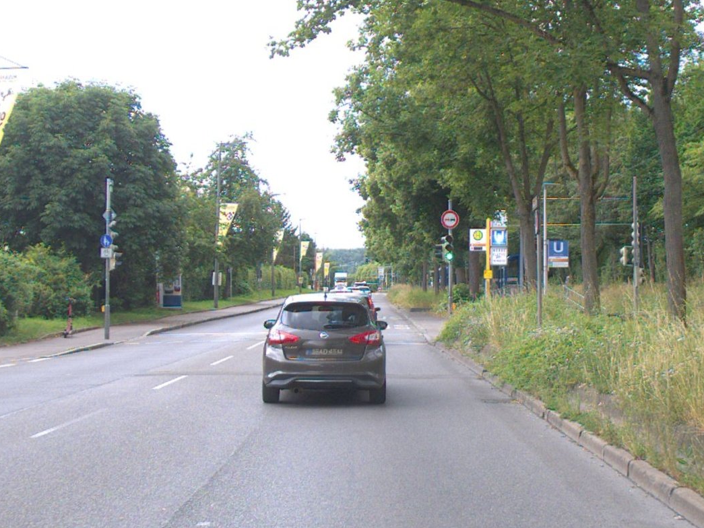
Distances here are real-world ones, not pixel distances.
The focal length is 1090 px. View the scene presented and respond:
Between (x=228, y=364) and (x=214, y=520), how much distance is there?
54.2 feet

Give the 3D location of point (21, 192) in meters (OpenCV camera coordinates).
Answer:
(-13.85, -2.87, 46.35)

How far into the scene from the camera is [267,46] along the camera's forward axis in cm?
1647

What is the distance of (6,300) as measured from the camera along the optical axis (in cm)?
3374

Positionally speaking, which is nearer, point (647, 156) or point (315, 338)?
point (315, 338)

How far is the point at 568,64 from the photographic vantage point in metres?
16.3

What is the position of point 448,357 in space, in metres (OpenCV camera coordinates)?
(2.34, 2.16, 26.40)

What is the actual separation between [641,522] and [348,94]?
86.4 ft

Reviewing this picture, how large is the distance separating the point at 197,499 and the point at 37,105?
41160 mm

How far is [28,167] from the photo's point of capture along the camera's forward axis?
46.0 meters

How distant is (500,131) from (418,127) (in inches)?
91.0

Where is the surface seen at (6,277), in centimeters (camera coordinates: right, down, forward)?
(-1065, 40, 3405)

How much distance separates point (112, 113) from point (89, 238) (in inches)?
208

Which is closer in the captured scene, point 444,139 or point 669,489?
point 669,489

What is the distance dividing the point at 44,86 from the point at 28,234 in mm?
6817

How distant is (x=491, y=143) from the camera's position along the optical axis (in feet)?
104

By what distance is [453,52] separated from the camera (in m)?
22.6

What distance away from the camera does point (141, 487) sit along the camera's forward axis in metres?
8.73

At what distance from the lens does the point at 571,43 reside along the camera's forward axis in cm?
1747

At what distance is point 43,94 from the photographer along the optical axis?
4913 cm

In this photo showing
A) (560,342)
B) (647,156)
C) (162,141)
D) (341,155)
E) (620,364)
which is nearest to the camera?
(620,364)

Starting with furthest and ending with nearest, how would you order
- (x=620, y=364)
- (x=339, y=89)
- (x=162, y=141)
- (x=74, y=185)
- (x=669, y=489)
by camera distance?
1. (x=162, y=141)
2. (x=74, y=185)
3. (x=339, y=89)
4. (x=620, y=364)
5. (x=669, y=489)

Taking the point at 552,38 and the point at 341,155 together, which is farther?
the point at 341,155
